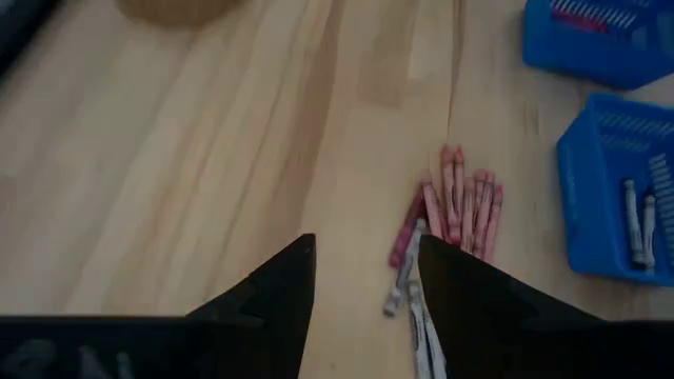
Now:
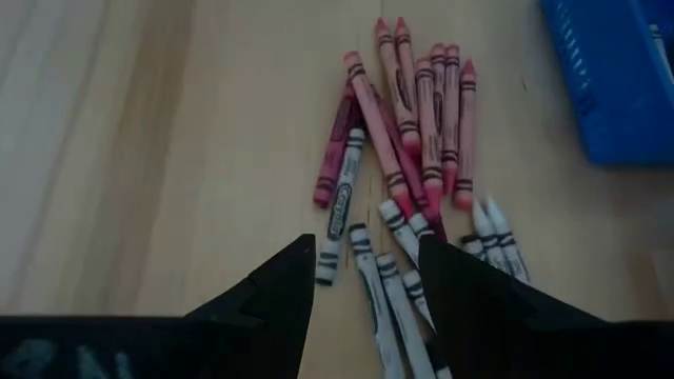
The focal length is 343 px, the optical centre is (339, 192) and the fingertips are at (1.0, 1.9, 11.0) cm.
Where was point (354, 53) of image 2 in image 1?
[426, 169]
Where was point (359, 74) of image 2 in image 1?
[428, 184]
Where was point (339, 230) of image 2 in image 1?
[403, 284]
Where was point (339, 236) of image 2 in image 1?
[402, 287]
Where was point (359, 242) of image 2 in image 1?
[414, 293]
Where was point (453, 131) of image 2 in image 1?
[482, 231]
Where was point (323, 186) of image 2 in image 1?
[395, 253]
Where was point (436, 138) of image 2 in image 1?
[471, 235]
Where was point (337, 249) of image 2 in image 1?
[399, 295]
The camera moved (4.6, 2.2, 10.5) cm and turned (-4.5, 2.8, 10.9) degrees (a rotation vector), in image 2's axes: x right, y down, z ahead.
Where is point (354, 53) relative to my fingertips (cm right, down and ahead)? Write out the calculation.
In image 1: (426, 169)
Lens distortion: small
Corrected for the turn = (426, 169) rotated by (4.5, -2.8, -10.9) degrees = (401, 128)
Shift in y = 128 - 53 = 75 px
Pixels from centre = 128 - 192 = -64 px
Depth = (focal length * move down - pixels from centre * move ahead) / shift = (343 * 2.2 - (-64) * 10.5) / 75 = (754.6 - (-672)) / 75 = 1426.6 / 75 = 19.0 cm
Right of the camera = (x - centre x) * depth / focal length = (354 - 339) * 19.0 / 343 = 0.8 cm
Down from the camera = (y - centre y) * depth / focal length = (53 - 192) * 19.0 / 343 = -7.7 cm
Offset = (right, down, depth) - fingertips = (0.8, -7.7, 19.0) - (1.0, 1.9, 11.0) = (-0.2, -9.6, 8.0) cm
Would closing now pinch that exact spot? no
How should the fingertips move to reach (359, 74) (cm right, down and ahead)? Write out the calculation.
In image 1: (428, 184)
Lens distortion: small
Corrected for the turn = (428, 184) rotated by (4.5, -2.8, -10.9) degrees = (405, 142)
Shift in y = 142 - 74 = 68 px
Pixels from centre = 142 - 192 = -50 px
Depth = (focal length * move down - pixels from centre * move ahead) / shift = (343 * 2.2 - (-50) * 10.5) / 68 = (754.6 - (-525)) / 68 = 1279.6 / 68 = 18.8 cm
Right of the camera = (x - centre x) * depth / focal length = (359 - 339) * 18.8 / 343 = 1.1 cm
Down from the camera = (y - centre y) * depth / focal length = (74 - 192) * 18.8 / 343 = -6.5 cm
Offset = (right, down, depth) - fingertips = (1.1, -6.5, 18.8) - (1.0, 1.9, 11.0) = (0.1, -8.4, 7.8) cm
Would closing now pinch that exact spot? no
